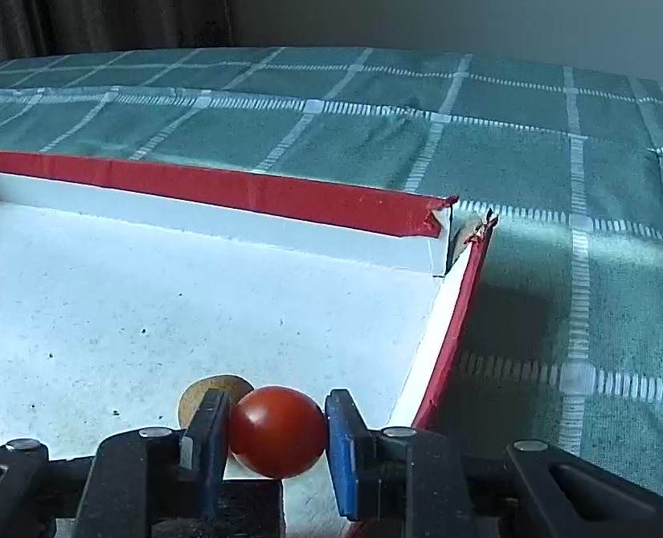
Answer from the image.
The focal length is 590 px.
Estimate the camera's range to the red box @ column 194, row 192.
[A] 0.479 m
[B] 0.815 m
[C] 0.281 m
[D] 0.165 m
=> C
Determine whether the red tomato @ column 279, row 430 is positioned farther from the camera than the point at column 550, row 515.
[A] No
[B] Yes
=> B
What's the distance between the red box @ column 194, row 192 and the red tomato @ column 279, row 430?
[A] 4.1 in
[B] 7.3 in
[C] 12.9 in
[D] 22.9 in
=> B
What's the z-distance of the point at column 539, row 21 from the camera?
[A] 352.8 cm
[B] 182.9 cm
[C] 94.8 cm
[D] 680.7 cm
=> C
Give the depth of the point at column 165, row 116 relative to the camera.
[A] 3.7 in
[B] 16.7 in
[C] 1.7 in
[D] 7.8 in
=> B
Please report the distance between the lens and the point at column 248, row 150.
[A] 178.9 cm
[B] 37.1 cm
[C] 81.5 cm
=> B
